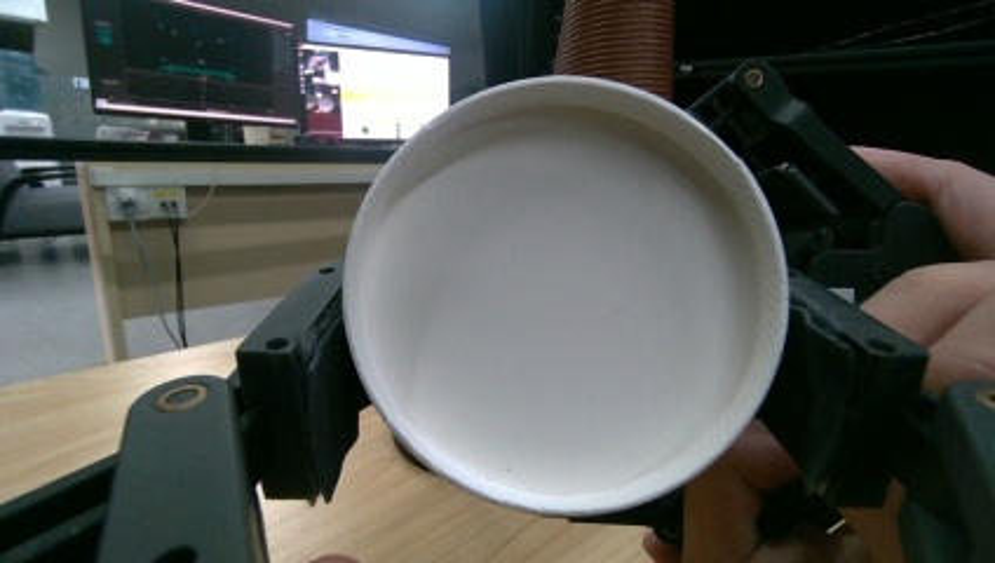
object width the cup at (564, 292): 70 millimeters
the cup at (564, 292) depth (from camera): 89 millimeters
